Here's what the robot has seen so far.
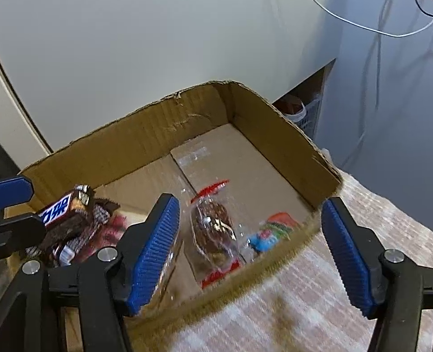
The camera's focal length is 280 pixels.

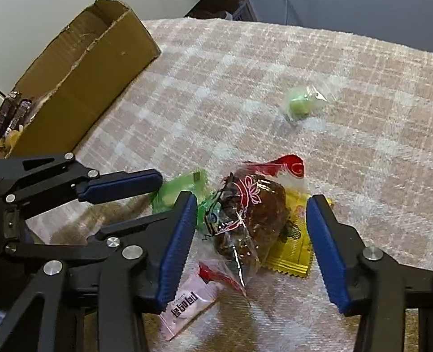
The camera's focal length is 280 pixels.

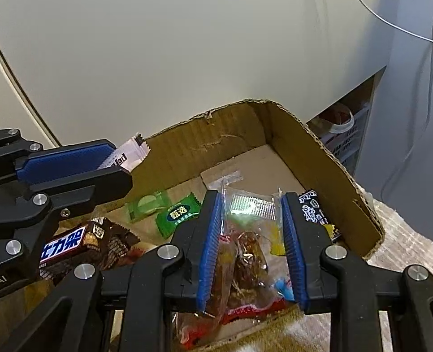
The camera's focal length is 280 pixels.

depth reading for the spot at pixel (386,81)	54.3 centimetres
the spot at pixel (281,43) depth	31.9 centimetres
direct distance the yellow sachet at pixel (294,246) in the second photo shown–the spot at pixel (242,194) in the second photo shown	3.9 centimetres
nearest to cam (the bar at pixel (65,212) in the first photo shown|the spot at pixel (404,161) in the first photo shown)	the bar at pixel (65,212) in the first photo shown
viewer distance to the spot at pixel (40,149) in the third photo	13.1 centimetres
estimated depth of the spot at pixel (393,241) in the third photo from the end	20.4 centimetres
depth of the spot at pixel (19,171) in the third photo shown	12.0 centimetres
